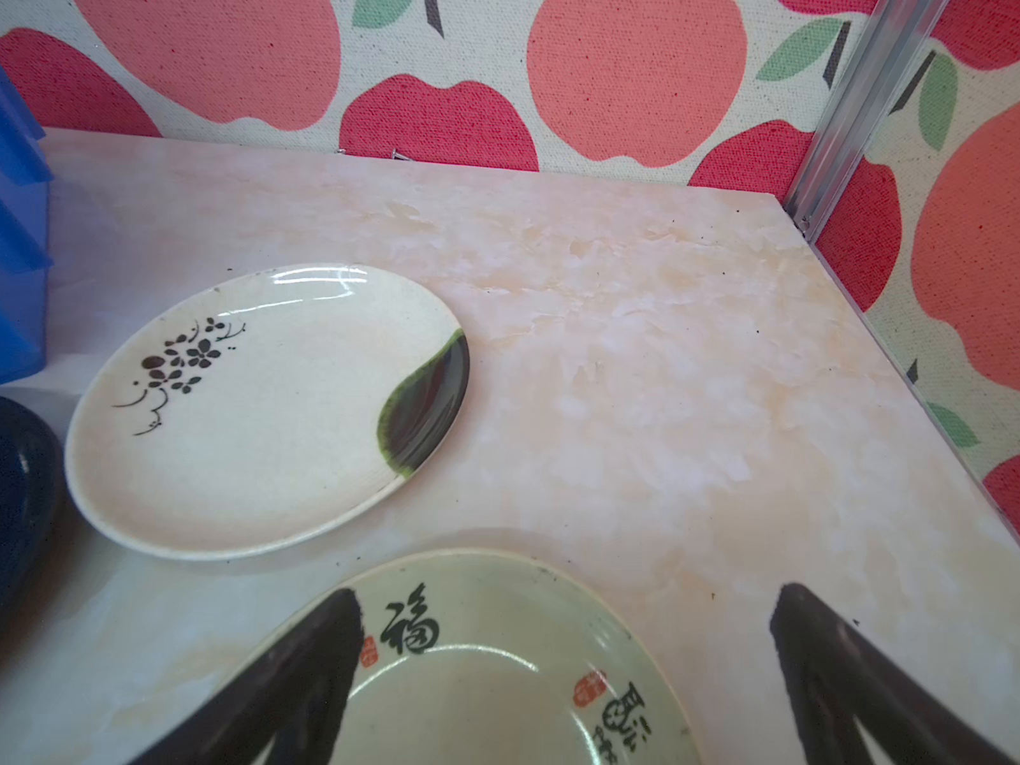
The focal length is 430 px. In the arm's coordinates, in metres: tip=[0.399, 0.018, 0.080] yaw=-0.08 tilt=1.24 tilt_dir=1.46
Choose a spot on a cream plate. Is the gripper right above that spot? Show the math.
Cream plate: pixel (503, 670)
Spot straight below the gripper: (540, 675)
Offset right in the picture ~ -0.012 m
Offset up in the picture ~ 0.001 m
Picture right, in the arm's axes = (cos(yaw), sin(yaw)) = (cos(-0.08), sin(-0.08)) = (0.997, -0.080)
Picture up, in the arm's axes = (-sin(yaw), cos(yaw)) = (0.080, 0.997)
Move = offset right * picture right + offset up * picture up = -0.012 * (0.997, -0.080) + 0.001 * (0.080, 0.997) = (-0.012, 0.002) m
New position = tip + move = (0.399, 0.018) + (-0.012, 0.002) = (0.387, 0.020) m
Distance to move = sqrt((-0.012)**2 + 0.002**2) = 0.012 m
Lined up (within 0.02 m)? 0.012 < 0.02, so yes
